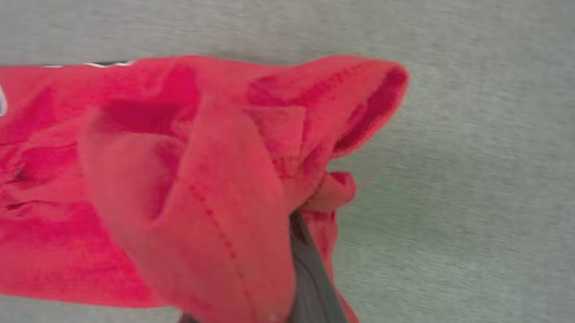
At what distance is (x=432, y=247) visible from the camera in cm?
16.2

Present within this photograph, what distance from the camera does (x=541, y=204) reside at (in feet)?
0.523

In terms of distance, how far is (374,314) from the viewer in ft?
0.535

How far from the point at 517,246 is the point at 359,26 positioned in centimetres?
13.6

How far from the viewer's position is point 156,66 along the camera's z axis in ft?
0.473

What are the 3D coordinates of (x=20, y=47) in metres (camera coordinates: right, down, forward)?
(-0.162, -0.069, 0.165)

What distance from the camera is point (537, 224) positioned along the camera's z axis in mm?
160

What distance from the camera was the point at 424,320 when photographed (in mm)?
161

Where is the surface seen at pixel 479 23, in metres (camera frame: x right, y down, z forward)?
(0.099, -0.071, 0.160)

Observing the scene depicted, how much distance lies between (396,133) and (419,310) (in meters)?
0.089

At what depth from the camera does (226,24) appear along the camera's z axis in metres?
0.161

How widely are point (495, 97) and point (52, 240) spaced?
238mm

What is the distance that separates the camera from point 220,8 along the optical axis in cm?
16.1

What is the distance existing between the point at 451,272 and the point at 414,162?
0.188ft

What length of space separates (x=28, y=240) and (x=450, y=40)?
24.3 centimetres

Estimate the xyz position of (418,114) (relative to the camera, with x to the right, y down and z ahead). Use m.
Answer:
(0.066, -0.024, 0.160)

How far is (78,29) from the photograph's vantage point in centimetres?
16.4

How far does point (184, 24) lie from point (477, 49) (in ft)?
0.510
